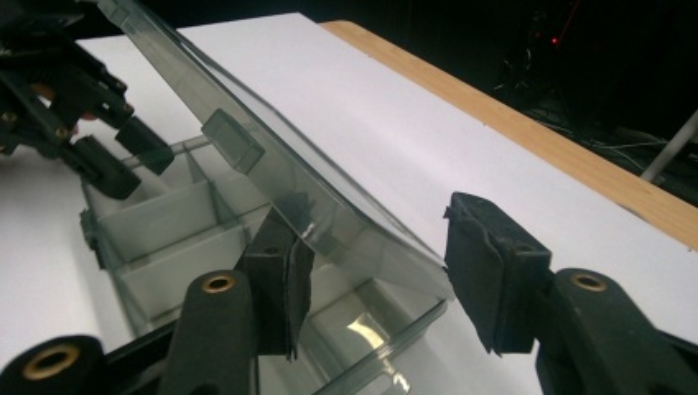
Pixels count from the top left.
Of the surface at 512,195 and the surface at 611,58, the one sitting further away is the surface at 611,58.
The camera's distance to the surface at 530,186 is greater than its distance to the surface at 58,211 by 67mm.
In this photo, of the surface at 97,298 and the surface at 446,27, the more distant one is the surface at 446,27.
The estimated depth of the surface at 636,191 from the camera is 351mm.
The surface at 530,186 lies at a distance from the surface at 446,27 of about 1443mm.
